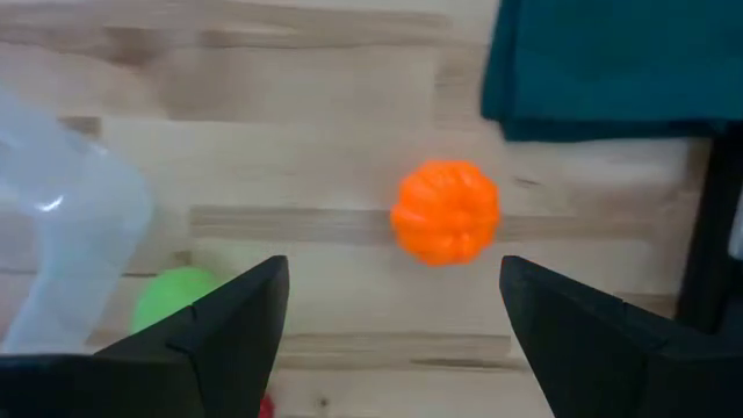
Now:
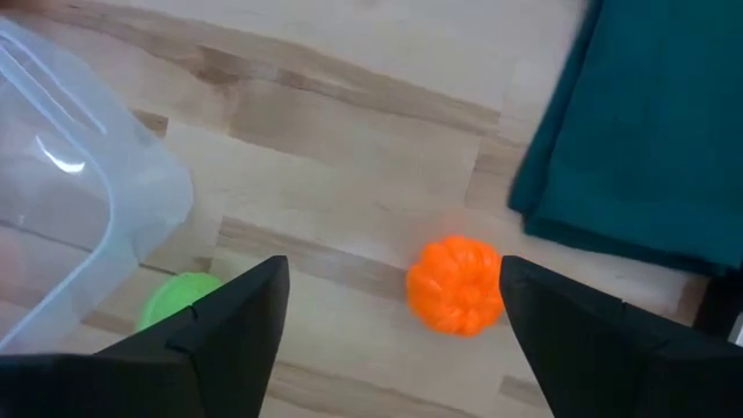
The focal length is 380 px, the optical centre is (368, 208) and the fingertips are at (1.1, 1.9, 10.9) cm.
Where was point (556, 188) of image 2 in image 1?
[527, 84]
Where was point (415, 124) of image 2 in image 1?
[358, 53]
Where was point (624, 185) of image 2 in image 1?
[599, 61]
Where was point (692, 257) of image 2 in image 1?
[688, 120]
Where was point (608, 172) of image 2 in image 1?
[580, 51]
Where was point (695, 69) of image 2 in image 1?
out of view
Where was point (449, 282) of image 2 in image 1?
[433, 212]
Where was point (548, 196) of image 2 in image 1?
[521, 96]
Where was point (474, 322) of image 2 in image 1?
[469, 246]
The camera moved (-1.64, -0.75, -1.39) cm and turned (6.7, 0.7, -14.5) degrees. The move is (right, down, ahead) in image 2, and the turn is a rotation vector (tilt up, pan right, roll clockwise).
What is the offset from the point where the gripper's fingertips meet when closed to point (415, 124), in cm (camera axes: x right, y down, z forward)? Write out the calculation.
Match in image 1: (358, 53)
Lens distortion: small
With the camera's turn undone = (358, 53) rotated by (-6.7, -0.7, 14.5) degrees = (386, 104)
Disparity in x = 386 − 415 = -29 px
Pixels from centre = 386 − 368 = 18 px
Depth = (focal length × move right − pixels from centre × move ahead) / disparity = (380 × (-1.64) − 18 × (-1.39)) / (-29) = (-623.2 − (-25.02)) / (-29) = -598.18 / (-29) = 20.6 cm
Right of the camera = (x − centre x) × depth / focal length = (415 − 368) × 20.6 / 380 = 2.5 cm
Down from the camera = (y − centre y) × depth / focal length = (124 − 208) × 20.6 / 380 = -4.6 cm
Offset = (right, down, depth) − fingertips = (2.5, -4.6, 20.6) − (1.1, 1.9, 10.9) = (1.4, -6.5, 9.7) cm
Between the fingers? no
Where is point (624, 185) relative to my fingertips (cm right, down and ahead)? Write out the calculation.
Match in image 1: (599, 61)
Lens distortion: small
With the camera's turn undone = (599, 61) rotated by (-6.7, -0.7, 14.5) degrees = (609, 169)
Disparity in y = 169 − 185 = -16 px
Pixels from centre = 169 − 208 = -39 px
Depth = (focal length × move down − pixels from centre × move ahead) / disparity = (380 × (-0.75) − (-39) × (-1.39)) / (-16) = (-285 − 54.21) / (-16) = -339.21 / (-16) = 21.2 cm
Right of the camera = (x − centre x) × depth / focal length = (624 − 368) × 21.2 / 380 = 14.3 cm
Down from the camera = (y − centre y) × depth / focal length = (185 − 208) × 21.2 / 380 = -1.3 cm
Offset = (right, down, depth) − fingertips = (14.3, -1.3, 21.2) − (1.1, 1.9, 10.9) = (13.2, -3.2, 10.3) cm
Between the fingers? no
